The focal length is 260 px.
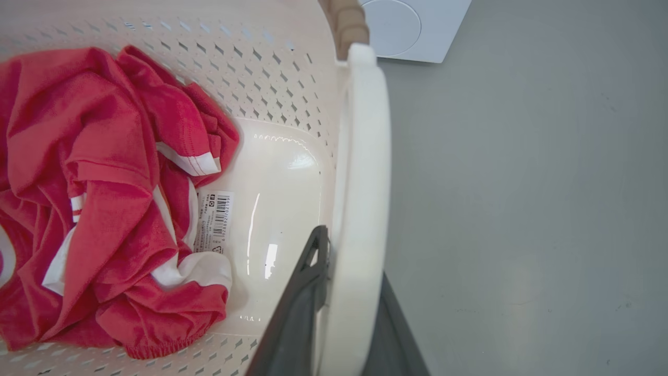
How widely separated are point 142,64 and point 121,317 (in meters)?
0.16

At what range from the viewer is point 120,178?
0.14m

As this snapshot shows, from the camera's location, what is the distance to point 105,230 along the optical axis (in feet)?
0.46

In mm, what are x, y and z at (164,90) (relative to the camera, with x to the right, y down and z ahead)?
(-112, -77, 166)

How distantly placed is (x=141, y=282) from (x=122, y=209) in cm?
4.5

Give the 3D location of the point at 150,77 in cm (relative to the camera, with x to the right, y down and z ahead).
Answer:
(-11.9, -8.4, 16.2)

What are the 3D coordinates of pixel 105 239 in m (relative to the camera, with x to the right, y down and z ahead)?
(-0.129, 0.018, 0.141)

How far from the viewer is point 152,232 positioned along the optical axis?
0.15 m

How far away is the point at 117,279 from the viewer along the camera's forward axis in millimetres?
146

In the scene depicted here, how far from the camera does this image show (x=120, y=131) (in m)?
0.15

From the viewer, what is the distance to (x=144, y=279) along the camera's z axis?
15.2 centimetres

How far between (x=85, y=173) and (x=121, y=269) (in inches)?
2.28

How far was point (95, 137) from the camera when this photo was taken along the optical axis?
14.3cm

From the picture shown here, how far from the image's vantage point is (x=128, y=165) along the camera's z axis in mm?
146

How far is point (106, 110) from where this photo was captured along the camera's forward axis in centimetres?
15.2
